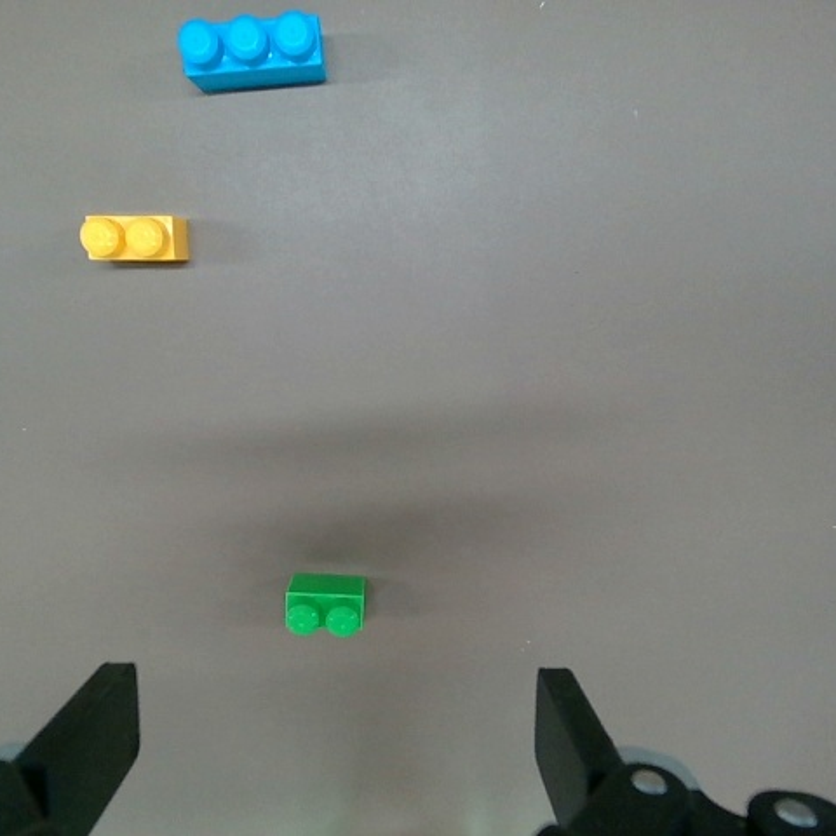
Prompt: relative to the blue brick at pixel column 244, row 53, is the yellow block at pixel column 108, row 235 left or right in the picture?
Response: Left

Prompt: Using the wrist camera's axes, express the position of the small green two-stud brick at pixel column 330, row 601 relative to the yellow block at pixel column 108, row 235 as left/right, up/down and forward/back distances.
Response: 14.8 centimeters to the right; 27.2 centimeters down; 7.0 centimeters forward

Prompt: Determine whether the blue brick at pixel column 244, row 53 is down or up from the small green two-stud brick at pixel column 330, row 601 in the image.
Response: Up

